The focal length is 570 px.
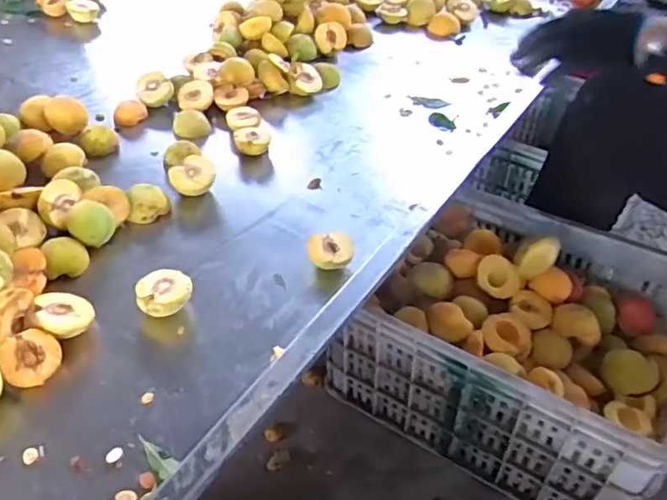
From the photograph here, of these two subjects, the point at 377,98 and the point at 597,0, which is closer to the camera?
the point at 377,98

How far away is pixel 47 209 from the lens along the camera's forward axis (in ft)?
2.29

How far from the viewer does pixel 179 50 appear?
3.692 ft

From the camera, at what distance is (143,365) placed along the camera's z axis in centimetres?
61.6

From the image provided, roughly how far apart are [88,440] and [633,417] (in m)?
0.68

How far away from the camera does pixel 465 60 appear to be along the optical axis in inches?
45.65

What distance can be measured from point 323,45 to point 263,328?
25.83 inches

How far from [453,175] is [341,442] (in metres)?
0.48

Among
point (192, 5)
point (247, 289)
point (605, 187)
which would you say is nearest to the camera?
point (247, 289)

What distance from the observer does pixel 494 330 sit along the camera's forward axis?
2.790 feet

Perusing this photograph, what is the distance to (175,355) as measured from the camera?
24.58 inches

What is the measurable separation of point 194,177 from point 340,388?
453 mm

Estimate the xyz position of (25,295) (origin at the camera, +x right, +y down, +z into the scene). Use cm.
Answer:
(-32.9, 4.9, 59.5)

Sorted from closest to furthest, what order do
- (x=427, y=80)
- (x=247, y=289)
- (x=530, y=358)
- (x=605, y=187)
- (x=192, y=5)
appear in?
(x=247, y=289), (x=530, y=358), (x=605, y=187), (x=427, y=80), (x=192, y=5)

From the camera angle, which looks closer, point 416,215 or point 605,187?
point 416,215

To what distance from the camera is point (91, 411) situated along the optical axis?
0.57 meters

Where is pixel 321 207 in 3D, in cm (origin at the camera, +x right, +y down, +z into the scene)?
(-1.8, -6.0, 80.9)

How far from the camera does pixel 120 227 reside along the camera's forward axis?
74.5 centimetres

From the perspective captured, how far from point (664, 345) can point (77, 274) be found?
820mm

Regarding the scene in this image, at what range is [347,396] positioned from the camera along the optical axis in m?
1.01

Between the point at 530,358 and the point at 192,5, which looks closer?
the point at 530,358

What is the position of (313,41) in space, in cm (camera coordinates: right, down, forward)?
(-3.9, -39.4, 108.2)

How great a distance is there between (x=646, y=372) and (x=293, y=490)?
0.55m
